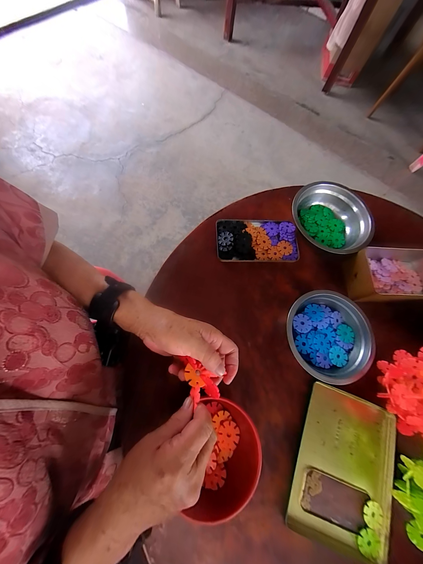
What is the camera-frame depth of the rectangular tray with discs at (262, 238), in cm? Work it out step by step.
Edge pixels: (216, 240), (296, 241)
Actual size parallel to the image plane ≈ 16.5 cm
Apparent size = √((296 − 216)² + (241 − 240)²) = 80 px
Focal length ≈ 200 px
Depth = focal length × actual size ÷ apparent size = 200 × 16.5 ÷ 80 = 41.2 cm
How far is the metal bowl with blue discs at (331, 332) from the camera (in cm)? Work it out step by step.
Edge pixels: (331, 291), (331, 385)
Actual size parallel to the image plane ≈ 16.4 cm
Apparent size = 385 − 291 = 94 px
Depth = focal length × actual size ÷ apparent size = 200 × 16.4 ÷ 94 = 34.9 cm
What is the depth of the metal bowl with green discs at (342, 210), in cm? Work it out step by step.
Edge pixels: (293, 218), (372, 218)
Actual size parallel to the image plane ≈ 16.7 cm
Apparent size = 372 − 293 = 79 px
Depth = focal length × actual size ÷ apparent size = 200 × 16.7 ÷ 79 = 42.3 cm
